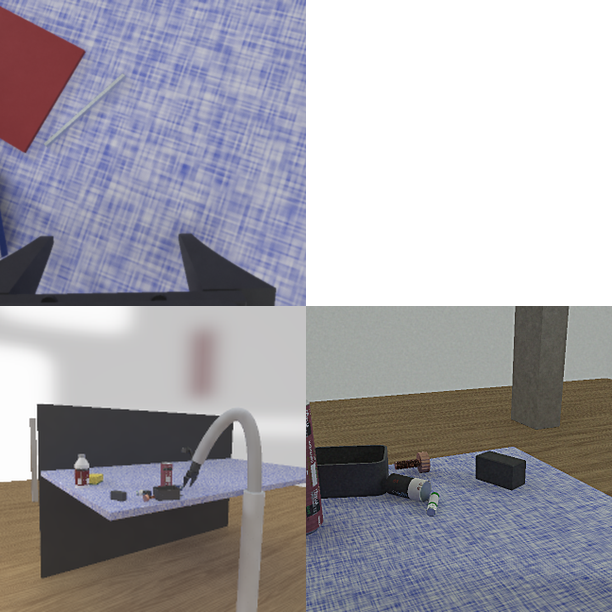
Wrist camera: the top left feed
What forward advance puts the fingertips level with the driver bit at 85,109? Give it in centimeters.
2.7 cm from the fingertips.
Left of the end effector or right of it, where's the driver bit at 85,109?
Left.
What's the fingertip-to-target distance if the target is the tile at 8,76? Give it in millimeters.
109 mm in a straight line.
